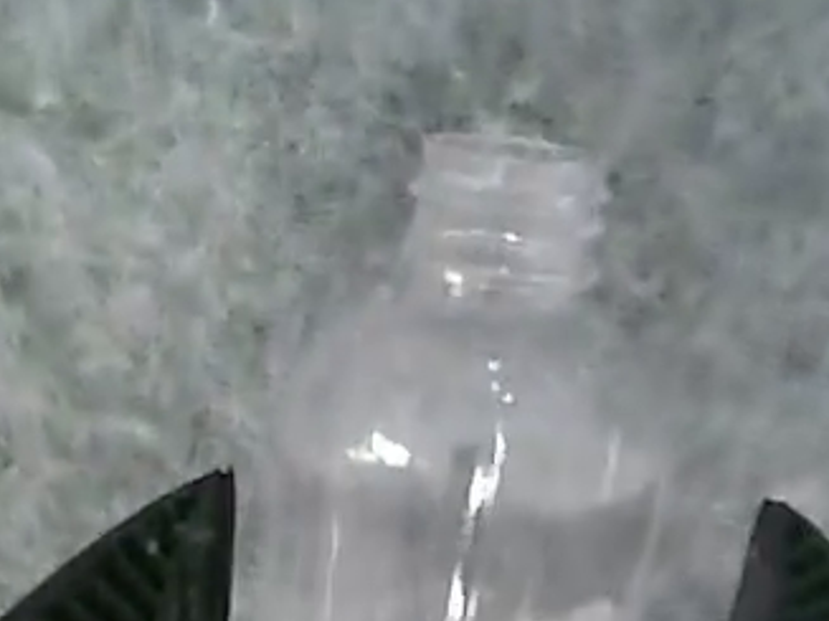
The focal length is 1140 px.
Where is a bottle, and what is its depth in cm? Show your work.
Position in the image: (460, 503)
Opposite edges: (262, 532), (649, 551)
Size in pixels = sqrt((649 - 262)^2 + (551 - 532)^2) = 387 px
Real size: about 5.0 cm
Distance = focal length * real size / size in pixels = 1140 * 5.0 / 387 = 14.7 cm
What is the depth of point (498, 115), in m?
0.130
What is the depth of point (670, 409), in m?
0.143
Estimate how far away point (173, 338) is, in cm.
13.7
